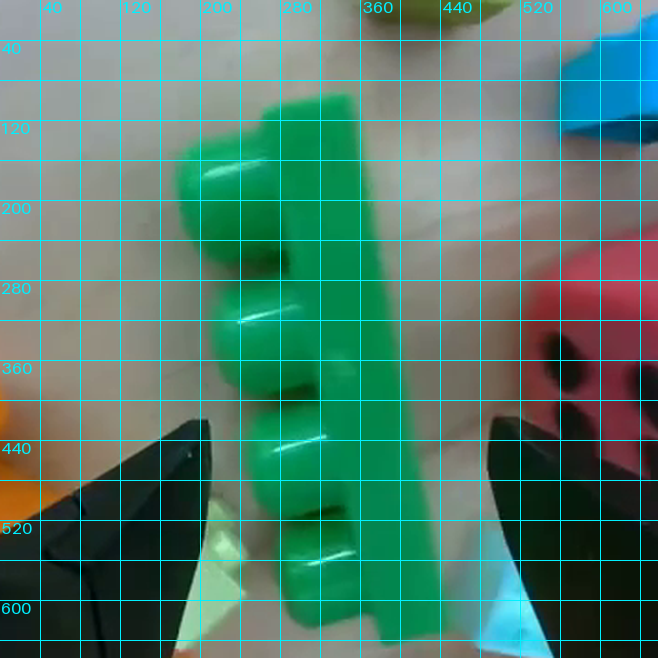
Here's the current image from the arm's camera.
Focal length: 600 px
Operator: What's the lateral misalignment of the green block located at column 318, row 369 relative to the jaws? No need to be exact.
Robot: 7 mm to the left
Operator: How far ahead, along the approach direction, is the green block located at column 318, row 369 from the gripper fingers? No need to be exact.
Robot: 19 mm
